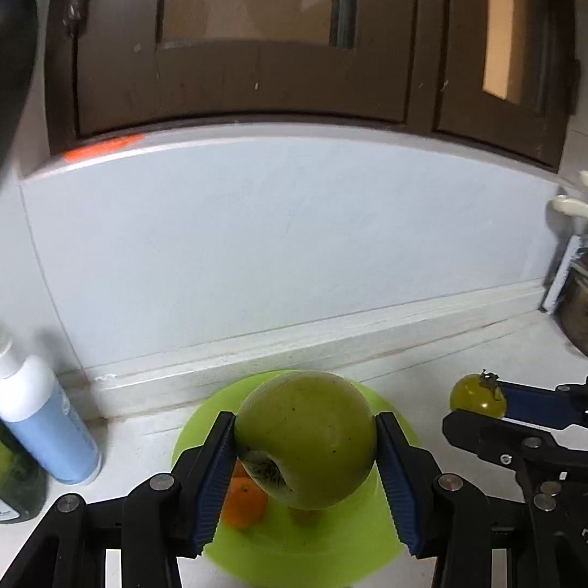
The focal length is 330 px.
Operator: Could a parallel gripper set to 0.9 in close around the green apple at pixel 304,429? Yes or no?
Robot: no
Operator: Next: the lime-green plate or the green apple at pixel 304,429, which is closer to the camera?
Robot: the green apple
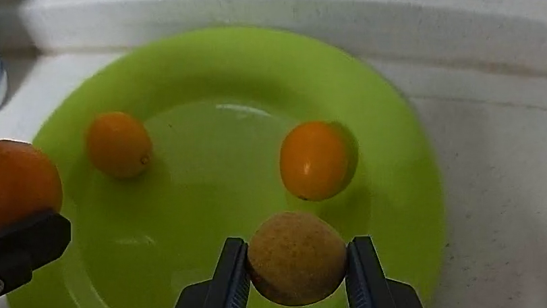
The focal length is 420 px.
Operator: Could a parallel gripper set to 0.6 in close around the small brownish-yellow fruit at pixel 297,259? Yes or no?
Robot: no
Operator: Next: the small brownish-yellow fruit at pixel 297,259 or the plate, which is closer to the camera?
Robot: the small brownish-yellow fruit
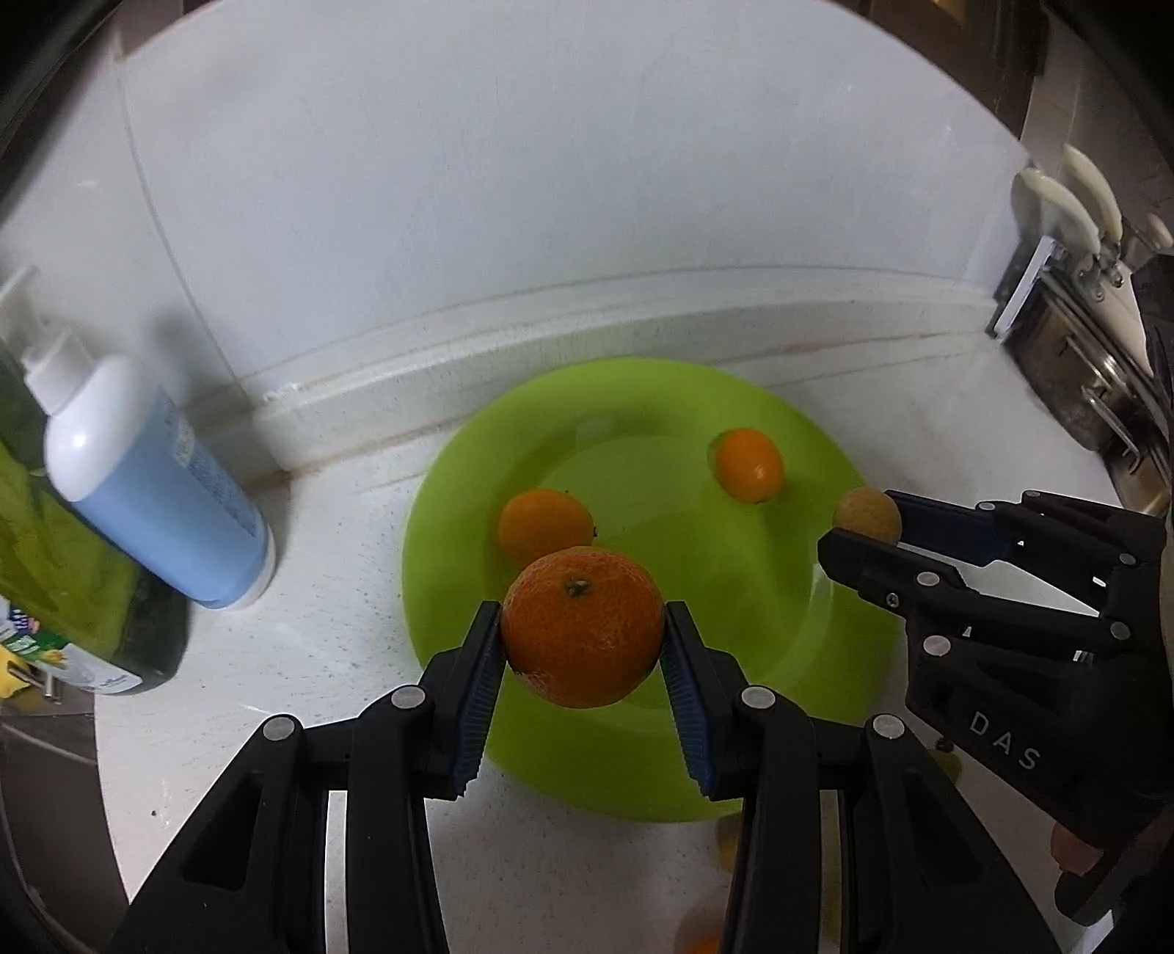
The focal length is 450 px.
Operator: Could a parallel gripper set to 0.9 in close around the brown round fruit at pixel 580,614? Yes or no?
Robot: no
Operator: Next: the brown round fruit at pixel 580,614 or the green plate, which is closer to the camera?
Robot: the brown round fruit
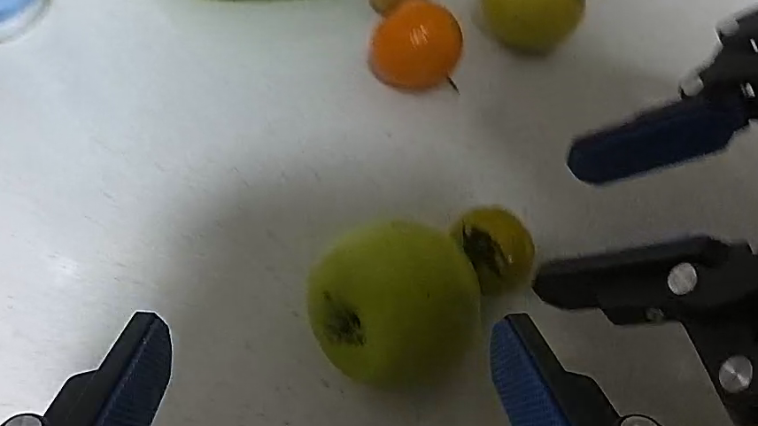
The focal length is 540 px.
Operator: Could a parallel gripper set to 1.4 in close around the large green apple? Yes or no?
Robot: no
